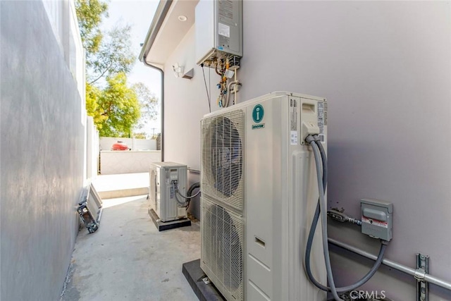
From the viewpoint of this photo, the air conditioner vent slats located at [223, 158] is 177.7 centimeters away.
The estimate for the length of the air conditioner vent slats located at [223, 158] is 65.5 centimeters.
